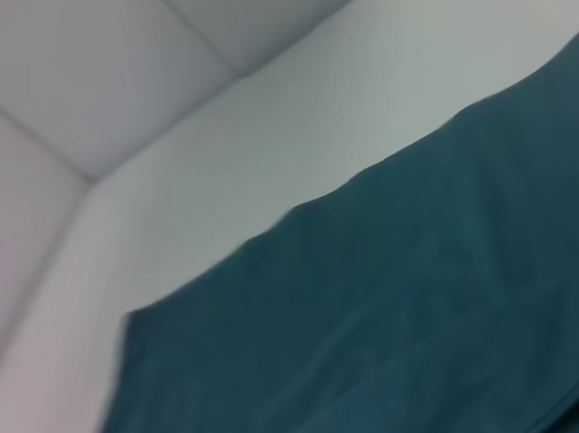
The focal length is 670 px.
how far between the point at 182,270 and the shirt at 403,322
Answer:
0.353 m.
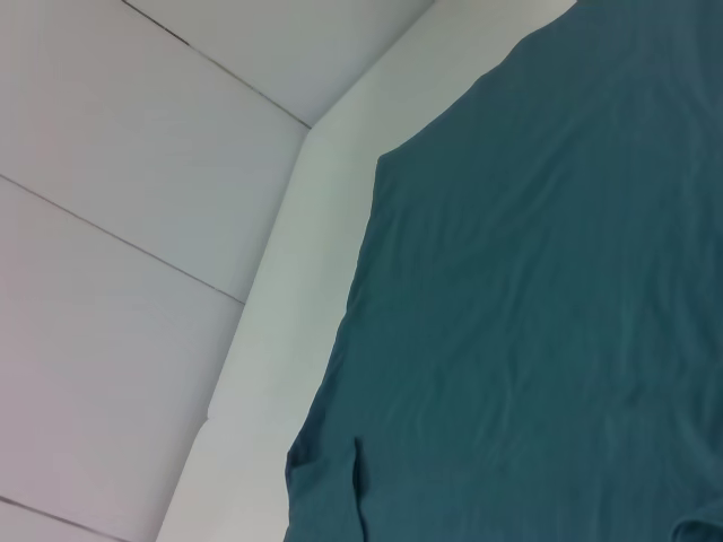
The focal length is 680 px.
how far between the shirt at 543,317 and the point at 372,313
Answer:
0.252 m.
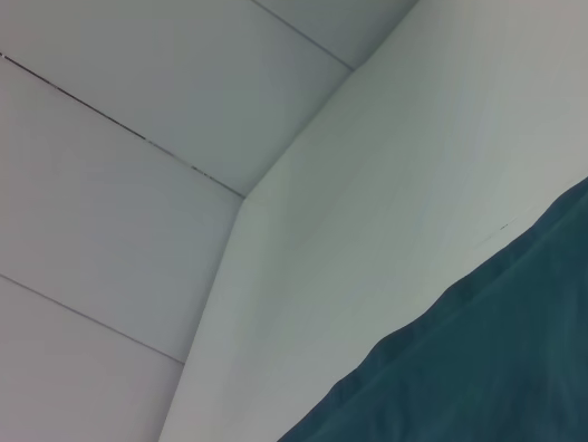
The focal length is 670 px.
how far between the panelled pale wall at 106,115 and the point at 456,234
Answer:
0.865 m.
